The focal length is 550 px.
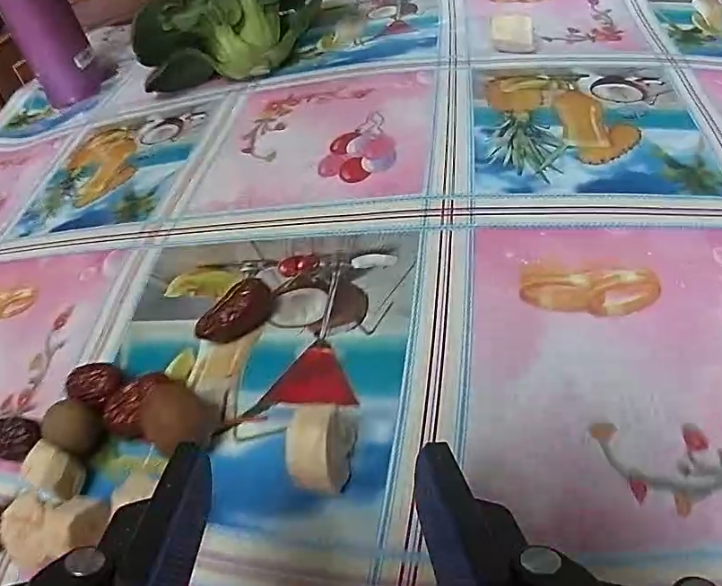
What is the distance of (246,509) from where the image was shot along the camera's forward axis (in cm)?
16.3

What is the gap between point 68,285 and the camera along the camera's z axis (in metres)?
0.26

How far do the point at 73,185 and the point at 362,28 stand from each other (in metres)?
0.24

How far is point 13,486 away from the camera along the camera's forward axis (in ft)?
0.60

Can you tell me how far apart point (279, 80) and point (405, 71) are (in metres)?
0.09

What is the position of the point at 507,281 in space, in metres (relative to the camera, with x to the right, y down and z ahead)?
(0.055, -0.004, 0.202)

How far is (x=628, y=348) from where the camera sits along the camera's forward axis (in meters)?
0.17

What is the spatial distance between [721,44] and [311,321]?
0.34 meters

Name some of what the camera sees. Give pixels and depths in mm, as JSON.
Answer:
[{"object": "lone pale chunk", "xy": [512, 31], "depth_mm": 312}]

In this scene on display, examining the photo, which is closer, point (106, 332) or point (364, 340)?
point (364, 340)

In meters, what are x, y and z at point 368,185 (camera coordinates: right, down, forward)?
(0.004, -0.051, 0.257)

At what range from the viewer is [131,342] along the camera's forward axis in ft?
0.73

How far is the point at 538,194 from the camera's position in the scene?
0.23 meters

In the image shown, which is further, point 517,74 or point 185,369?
point 517,74

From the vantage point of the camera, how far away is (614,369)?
16.9 centimetres

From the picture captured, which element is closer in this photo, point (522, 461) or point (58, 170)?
point (522, 461)

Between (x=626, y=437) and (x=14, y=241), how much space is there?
0.35m

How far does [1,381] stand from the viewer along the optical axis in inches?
8.80
